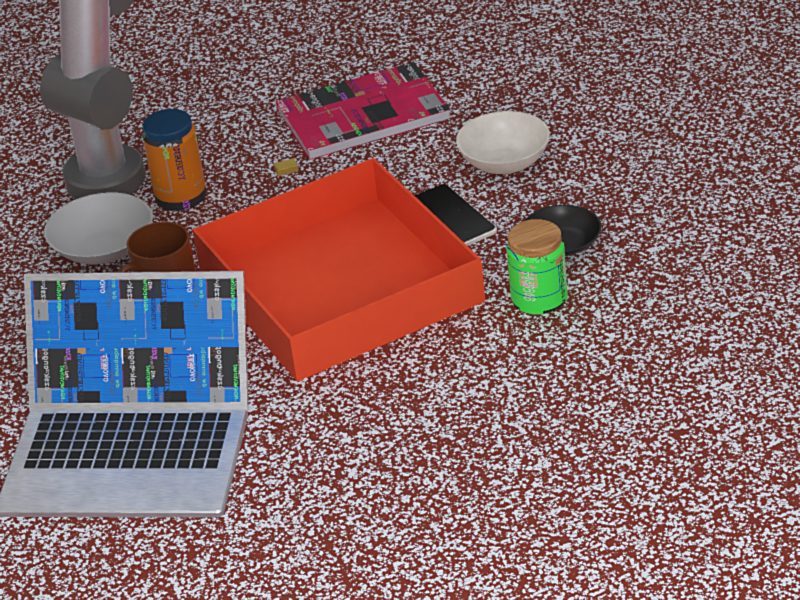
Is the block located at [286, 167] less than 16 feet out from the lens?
Yes.

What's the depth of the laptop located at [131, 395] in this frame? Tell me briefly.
It's 10.4 feet away.

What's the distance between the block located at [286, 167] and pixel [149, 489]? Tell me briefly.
Close to 2.4 feet.

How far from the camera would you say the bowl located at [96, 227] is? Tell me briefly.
I'd estimate 11.6 feet.

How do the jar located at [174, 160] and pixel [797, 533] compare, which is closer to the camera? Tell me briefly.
Pixel [797, 533] is closer to the camera.

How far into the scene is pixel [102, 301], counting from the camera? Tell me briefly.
Close to 10.4 feet.

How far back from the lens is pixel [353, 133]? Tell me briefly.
12.0 feet, roughly.

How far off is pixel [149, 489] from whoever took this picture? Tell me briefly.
Pixel [149, 489] sits about 10.0 feet away.

